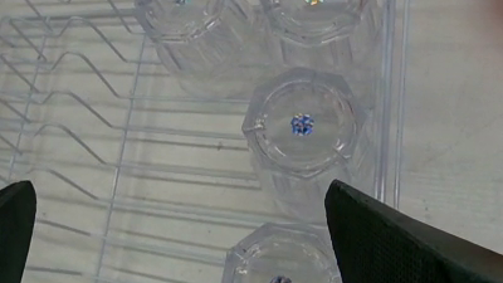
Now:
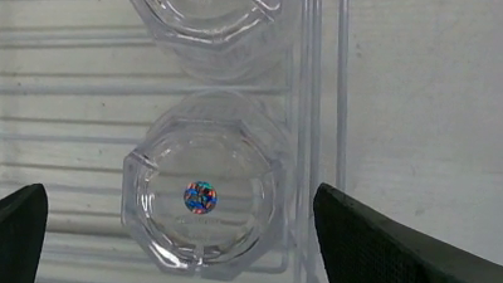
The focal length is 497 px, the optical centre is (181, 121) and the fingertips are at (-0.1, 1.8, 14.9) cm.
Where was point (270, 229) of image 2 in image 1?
out of view
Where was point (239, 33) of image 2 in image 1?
[322, 170]
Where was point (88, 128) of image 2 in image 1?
[194, 250]
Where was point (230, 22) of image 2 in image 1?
[316, 162]
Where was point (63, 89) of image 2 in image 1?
[179, 215]
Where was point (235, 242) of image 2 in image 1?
out of view
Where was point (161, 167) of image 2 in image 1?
[252, 265]
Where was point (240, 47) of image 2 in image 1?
[322, 180]
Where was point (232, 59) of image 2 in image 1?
[315, 192]
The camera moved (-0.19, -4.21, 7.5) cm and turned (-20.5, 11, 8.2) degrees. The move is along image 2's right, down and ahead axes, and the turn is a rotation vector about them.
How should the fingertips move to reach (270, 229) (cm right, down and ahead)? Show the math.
Same point in image 1: out of view, so can't triangulate
Depth by eye: about 18.6 cm
Right of the camera = (x - centre x) * depth / focal length = (270 - 181) * 18.6 / 497 = 3.3 cm
Down from the camera = (y - centre y) * depth / focal length = (229 - 121) * 18.6 / 497 = 4.0 cm
Offset = (right, down, depth) - fingertips = (3.3, 4.0, 18.6) - (-0.1, 1.8, 14.9) = (3.4, 2.2, 3.7) cm
Between the fingers? no
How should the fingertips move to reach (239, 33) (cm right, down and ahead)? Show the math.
Same point in image 1: (322, 170)
Lens distortion: small
Corrected for the turn = (322, 170) rotated by (20.5, -11, -8.2) degrees = (218, -24)
Shift in y = -24 - 33 = -57 px
Pixels from centre = -24 - 121 = -145 px
Depth = (focal length * move down - pixels from centre * move ahead) / shift = (497 * (-4.21) - (-145) * 7.5) / (-57) = (-2092.37 - (-1087.5)) / (-57) = -1004.87 / (-57) = 17.6 cm
Right of the camera = (x - centre x) * depth / focal length = (239 - 181) * 17.6 / 497 = 2.1 cm
Down from the camera = (y - centre y) * depth / focal length = (33 - 121) * 17.6 / 497 = -3.1 cm
Offset = (right, down, depth) - fingertips = (2.1, -3.1, 17.6) - (-0.1, 1.8, 14.9) = (2.2, -4.9, 2.7) cm
Between the fingers? no
